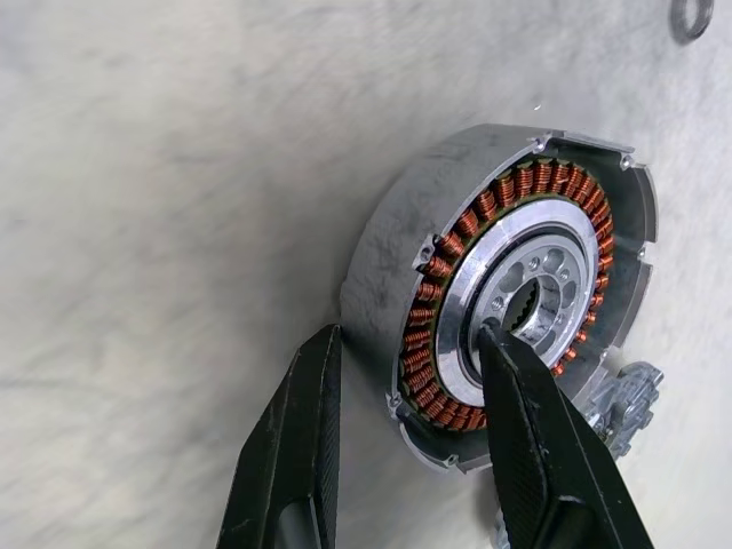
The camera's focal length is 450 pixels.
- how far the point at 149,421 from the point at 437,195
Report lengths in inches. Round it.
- Approximately 3 in
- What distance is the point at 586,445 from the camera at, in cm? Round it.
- Approximately 7 cm
